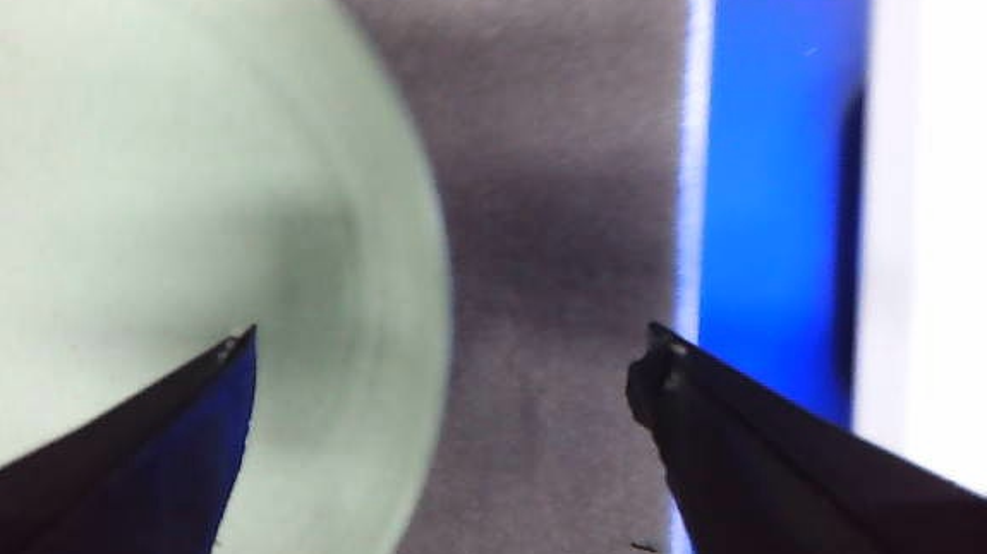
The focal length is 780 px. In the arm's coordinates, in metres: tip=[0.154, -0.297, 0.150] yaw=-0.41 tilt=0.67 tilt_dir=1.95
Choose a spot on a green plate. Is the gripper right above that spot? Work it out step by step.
Green plate: pixel (157, 151)
Where the gripper would land: (664, 311)
Error right in the picture ≈ -0.099 m
Error up in the picture ≈ 0.045 m
Picture right, in the arm's axes = (cos(yaw), sin(yaw)) = (cos(-0.41), sin(-0.41)) = (0.917, -0.399)
Picture up, in the arm's axes = (-sin(yaw), cos(yaw)) = (0.399, 0.917)
Move = error right × picture right + error up × picture up = -0.099 × (0.917, -0.399) + 0.045 × (0.399, 0.917) = (-0.073, 0.081) m
Target = tip + move = (0.154, -0.297) + (-0.073, 0.081) = (0.081, -0.216) m
Distance to move = √((-0.073)² + 0.081²) = 0.109 m
Lined up (within 0.02 m)? 0.109 ≥ 0.02, so no
